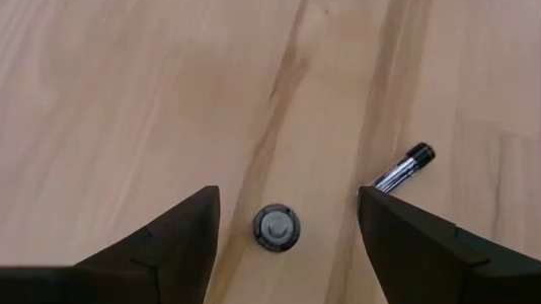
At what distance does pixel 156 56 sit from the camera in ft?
0.52

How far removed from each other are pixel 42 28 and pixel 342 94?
152mm

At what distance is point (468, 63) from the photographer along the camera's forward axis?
18.2 cm

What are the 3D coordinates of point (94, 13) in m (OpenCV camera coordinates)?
(-0.089, -0.070, 0.161)

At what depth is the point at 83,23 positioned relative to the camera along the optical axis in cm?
15.9

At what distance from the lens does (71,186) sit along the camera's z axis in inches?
5.40

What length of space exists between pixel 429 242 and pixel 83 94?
15.1cm

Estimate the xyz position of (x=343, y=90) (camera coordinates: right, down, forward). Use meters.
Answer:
(0.037, -0.031, 0.167)

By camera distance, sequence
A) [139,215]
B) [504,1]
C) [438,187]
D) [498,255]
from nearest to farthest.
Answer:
[498,255]
[139,215]
[438,187]
[504,1]

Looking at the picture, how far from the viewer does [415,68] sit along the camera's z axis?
6.96 inches

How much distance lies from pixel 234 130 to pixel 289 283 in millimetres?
71

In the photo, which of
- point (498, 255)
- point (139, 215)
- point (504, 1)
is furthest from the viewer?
point (504, 1)

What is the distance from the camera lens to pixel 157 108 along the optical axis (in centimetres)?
15.2

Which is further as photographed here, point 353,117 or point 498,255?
point 353,117

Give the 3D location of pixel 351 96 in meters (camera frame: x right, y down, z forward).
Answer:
(0.041, -0.028, 0.167)

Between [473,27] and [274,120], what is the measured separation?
13.3 centimetres

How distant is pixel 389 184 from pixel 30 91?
0.556ft

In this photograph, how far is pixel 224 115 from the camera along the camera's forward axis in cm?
15.5

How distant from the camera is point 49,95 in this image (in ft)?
0.48

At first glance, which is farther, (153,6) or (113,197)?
(153,6)

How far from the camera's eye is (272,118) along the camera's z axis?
158 millimetres

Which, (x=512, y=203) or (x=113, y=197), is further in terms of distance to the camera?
(x=512, y=203)

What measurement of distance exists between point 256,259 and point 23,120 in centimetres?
12.0
